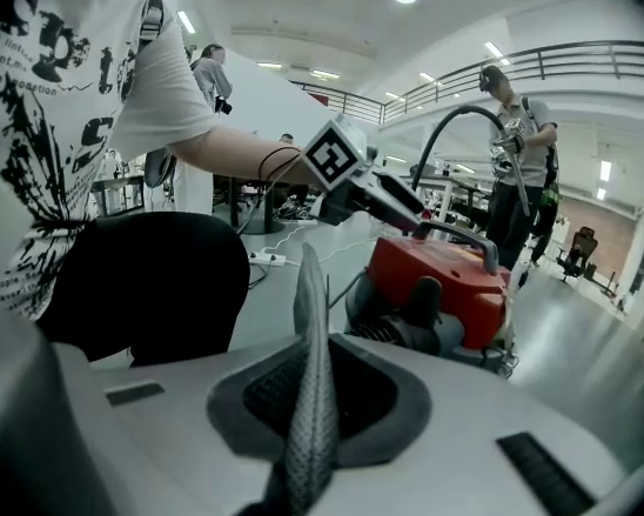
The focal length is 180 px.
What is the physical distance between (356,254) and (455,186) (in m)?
1.338

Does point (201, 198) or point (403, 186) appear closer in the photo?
point (403, 186)

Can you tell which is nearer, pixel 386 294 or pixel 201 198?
pixel 386 294

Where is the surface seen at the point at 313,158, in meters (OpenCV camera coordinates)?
(-0.012, -0.135, 0.218)

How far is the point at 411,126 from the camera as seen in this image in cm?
375.6

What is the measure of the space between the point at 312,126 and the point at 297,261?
375.7cm

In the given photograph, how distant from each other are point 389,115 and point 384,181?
718.8cm

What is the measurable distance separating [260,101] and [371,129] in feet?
13.379

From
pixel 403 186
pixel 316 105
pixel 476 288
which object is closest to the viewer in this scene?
pixel 476 288

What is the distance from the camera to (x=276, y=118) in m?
2.965

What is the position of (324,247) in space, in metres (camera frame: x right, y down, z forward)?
(0.024, -0.085, 1.424)

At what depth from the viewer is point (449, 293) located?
15.9 cm

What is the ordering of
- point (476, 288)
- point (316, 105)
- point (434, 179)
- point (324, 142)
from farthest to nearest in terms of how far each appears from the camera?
point (316, 105) > point (434, 179) > point (324, 142) > point (476, 288)

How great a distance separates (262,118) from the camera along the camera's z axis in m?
2.836

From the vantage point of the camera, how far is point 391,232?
7.180ft

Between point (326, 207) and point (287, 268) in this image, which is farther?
point (287, 268)

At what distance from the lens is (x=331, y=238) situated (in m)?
1.660

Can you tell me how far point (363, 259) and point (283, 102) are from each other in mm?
3823

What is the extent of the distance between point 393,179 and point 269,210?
142.0 cm

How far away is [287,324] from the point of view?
25.52 inches

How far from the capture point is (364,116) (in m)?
5.086

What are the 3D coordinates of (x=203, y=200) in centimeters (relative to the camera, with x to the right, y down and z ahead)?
(-89.2, -42.4, 114.6)

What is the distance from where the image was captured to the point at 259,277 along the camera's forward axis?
2.984 feet
